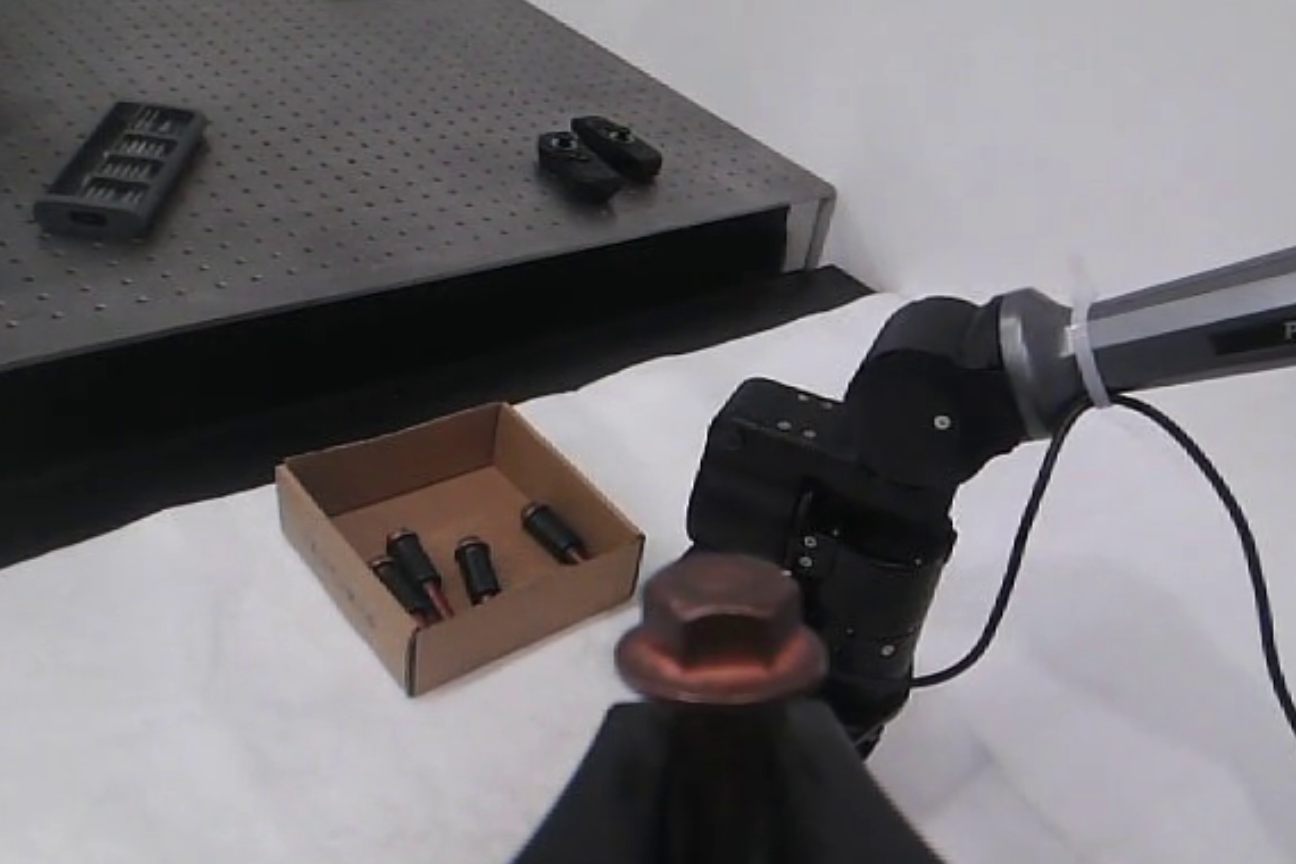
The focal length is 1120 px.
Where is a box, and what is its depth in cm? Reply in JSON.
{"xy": [458, 478], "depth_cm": 72.8}
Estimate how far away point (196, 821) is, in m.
0.513
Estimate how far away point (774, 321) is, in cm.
98.1
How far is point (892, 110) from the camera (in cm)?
99.4
